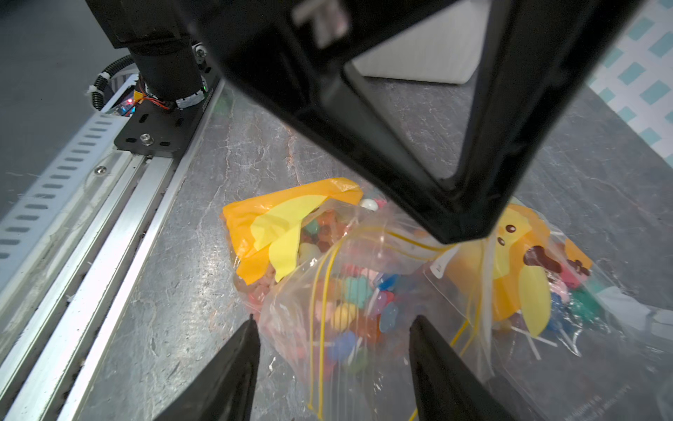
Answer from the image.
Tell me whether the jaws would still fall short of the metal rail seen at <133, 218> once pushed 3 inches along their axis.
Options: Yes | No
Yes
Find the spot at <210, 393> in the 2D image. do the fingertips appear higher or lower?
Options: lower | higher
higher
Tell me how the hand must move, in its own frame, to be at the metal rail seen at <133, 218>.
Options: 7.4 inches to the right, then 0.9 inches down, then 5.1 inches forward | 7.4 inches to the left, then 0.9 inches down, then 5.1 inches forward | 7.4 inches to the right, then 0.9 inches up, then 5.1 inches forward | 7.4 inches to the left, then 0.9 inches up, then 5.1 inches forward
7.4 inches to the left, then 0.9 inches down, then 5.1 inches forward
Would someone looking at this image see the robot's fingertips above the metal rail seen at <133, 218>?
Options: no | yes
no
